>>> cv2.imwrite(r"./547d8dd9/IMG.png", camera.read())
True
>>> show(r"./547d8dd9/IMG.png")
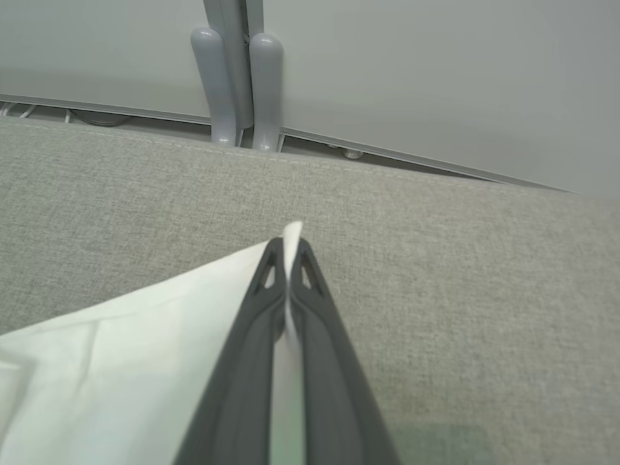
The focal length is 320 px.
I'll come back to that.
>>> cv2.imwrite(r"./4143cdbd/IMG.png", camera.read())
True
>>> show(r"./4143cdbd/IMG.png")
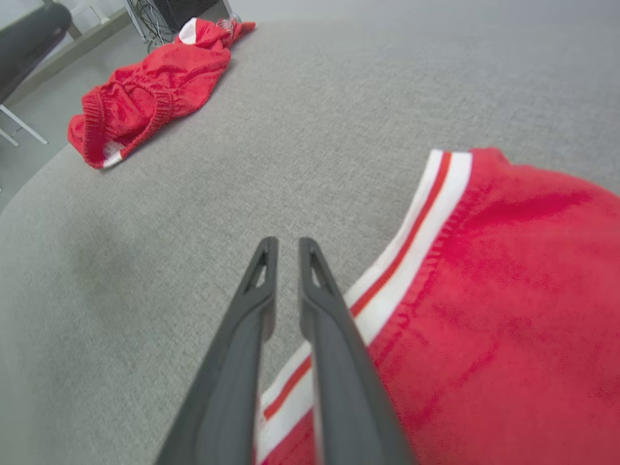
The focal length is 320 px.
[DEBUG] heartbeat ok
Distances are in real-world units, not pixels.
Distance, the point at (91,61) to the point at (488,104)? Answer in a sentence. The segment joining the point at (91,61) and the point at (488,104) has a length of 3.090 m.
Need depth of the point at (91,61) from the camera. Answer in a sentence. The point at (91,61) lies at roughly 2.324 m from the camera.
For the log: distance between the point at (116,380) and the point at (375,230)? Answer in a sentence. Between the point at (116,380) and the point at (375,230), the distance is 0.163 m.
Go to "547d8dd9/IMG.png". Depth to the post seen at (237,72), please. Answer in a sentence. The z-distance from the camera to the post seen at (237,72) is 0.382 m.
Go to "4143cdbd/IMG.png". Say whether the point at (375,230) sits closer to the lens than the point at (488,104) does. yes
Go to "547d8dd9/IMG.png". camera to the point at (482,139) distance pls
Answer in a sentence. Along the camera's viewing axis, the point at (482,139) is 0.453 m out.
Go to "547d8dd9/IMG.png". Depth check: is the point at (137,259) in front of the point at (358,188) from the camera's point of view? yes
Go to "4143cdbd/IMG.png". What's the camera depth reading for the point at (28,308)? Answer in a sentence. The distance between the lens and the point at (28,308) is 0.231 m.
